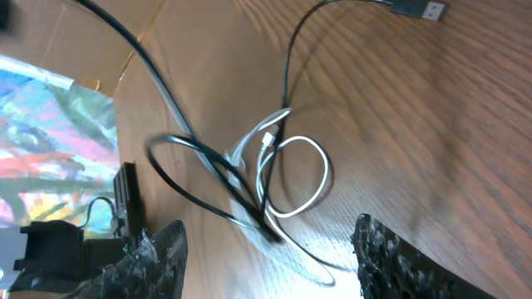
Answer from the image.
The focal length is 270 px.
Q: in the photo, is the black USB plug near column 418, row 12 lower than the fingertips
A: no
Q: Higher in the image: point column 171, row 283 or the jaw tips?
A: the jaw tips
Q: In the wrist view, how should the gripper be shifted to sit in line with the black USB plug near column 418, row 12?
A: 13.5 centimetres to the right, 8.3 centimetres up
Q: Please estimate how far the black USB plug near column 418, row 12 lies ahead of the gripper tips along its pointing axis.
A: 19.3 centimetres
